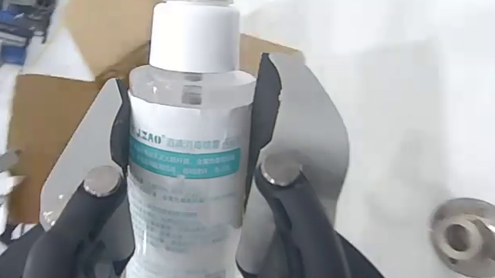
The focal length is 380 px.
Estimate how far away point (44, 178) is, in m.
0.56
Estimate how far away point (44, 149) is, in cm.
57.5
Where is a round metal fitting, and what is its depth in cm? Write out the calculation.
Pixel: (473, 235)
Edge pixels: (469, 276), (478, 199)
Apparent size = sqrt((478 - 469)**2 + (276 - 199)**2) = 78 px
Physical size ~ 5.4 cm
Distance = focal length * physical size / apparent size = 380 * 5.4 / 78 = 26.3 cm
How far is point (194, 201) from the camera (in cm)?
10.7
